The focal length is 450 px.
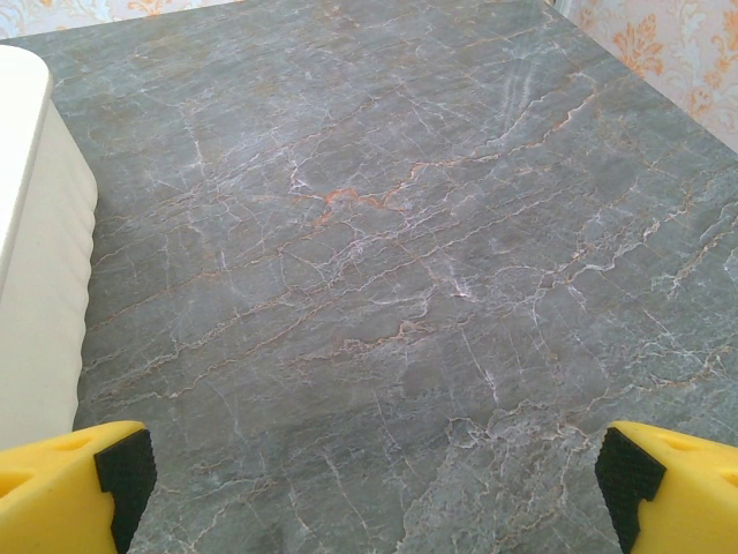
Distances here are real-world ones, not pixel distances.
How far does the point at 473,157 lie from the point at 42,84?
194 millimetres

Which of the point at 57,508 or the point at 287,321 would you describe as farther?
the point at 287,321

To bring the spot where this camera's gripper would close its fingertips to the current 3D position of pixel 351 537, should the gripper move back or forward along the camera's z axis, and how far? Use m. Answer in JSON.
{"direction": "forward", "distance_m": 0.040}

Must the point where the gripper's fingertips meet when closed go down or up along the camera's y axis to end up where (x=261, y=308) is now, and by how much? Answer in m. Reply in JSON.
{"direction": "up", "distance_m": 0.021}

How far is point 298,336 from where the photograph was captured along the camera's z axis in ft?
0.580

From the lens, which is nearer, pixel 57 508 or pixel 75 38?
pixel 57 508

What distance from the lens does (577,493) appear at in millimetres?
138

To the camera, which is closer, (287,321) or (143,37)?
(287,321)

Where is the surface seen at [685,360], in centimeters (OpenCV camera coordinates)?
(11.4, 3.2, 16.3)

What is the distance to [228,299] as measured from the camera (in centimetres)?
18.9

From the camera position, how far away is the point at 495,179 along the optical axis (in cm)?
22.7

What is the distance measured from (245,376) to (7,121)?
0.124 m

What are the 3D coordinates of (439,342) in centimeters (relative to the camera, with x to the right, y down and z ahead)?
(2.5, 2.6, 17.2)

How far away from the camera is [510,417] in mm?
154

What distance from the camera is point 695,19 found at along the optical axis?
0.980 feet

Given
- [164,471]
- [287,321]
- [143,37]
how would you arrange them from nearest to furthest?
[164,471]
[287,321]
[143,37]

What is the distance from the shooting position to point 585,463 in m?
0.143

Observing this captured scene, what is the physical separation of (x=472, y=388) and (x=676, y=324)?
85 mm

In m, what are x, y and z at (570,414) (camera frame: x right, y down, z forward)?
(0.067, 0.048, 0.153)

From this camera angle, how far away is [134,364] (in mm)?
172

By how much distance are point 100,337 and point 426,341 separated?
0.130 metres

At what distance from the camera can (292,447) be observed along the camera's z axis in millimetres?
151

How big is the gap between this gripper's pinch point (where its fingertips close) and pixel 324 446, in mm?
64

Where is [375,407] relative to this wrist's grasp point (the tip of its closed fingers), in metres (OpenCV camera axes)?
(0.000, 0.012, 0.064)

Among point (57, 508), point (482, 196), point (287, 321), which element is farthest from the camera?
point (482, 196)

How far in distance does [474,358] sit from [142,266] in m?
0.150

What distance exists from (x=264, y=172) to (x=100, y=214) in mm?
84
